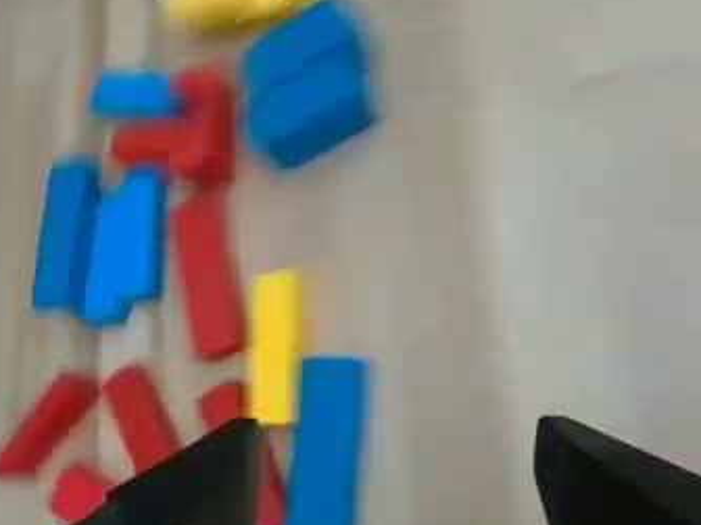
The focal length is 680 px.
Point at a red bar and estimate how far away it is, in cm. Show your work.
Location: (69, 396)
Edges: (4, 478), (84, 376)
Apparent size = sqrt((84 - 4)^2 + (478 - 376)^2) = 130 px
Actual size: about 7.8 cm
Distance = focal length * actual size / apparent size = 680 * 7.8 / 130 = 40.8 cm
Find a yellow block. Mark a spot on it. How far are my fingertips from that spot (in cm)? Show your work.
Where the fingertips would meet: pixel (404, 446), depth: about 10.9 cm
Yellow block: pixel (278, 286), depth: about 33.4 cm
Forward = object depth - fingertip depth = 33.4 - 10.9 = 22.5 cm
Right of the fingertips: about -4.0 cm
Down from the fingertips: about -4.1 cm
Distance = sqrt(forward^2 + right^2 + down^2) = sqrt(22.5^2 + (-4.0)^2 + (-4.1)^2) = 23.2 cm
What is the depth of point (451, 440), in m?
0.292
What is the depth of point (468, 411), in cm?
29.2
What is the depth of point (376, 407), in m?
0.312
